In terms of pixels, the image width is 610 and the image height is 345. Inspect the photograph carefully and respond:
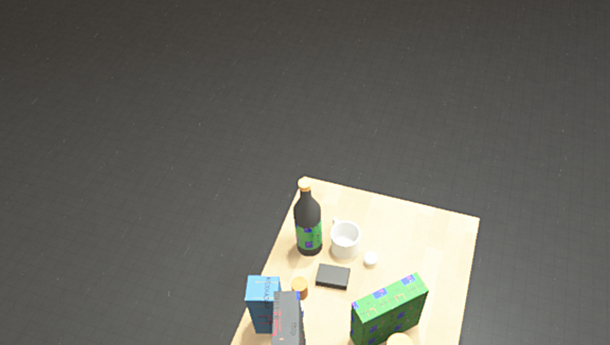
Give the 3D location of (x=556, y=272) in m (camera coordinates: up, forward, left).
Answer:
(-0.437, 2.172, -1.099)

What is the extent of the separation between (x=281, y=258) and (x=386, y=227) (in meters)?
0.329

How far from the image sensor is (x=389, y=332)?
4.180 feet

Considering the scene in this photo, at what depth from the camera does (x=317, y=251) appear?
4.840 ft

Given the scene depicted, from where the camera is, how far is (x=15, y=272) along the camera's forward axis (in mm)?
2323

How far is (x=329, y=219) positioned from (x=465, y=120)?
1.513 meters

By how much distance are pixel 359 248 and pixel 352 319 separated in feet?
0.992

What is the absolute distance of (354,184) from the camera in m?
2.535

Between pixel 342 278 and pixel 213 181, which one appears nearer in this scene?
pixel 342 278

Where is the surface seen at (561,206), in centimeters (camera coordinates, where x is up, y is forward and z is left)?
(-16.4, 238.7, -122.6)

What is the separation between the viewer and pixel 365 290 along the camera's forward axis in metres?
1.409

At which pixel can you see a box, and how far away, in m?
[262,301], 1.188 m

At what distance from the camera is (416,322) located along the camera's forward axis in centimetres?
131.5

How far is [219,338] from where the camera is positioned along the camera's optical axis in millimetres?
2075

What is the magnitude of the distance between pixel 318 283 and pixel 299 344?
1.255 feet

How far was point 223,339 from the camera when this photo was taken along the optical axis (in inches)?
81.54
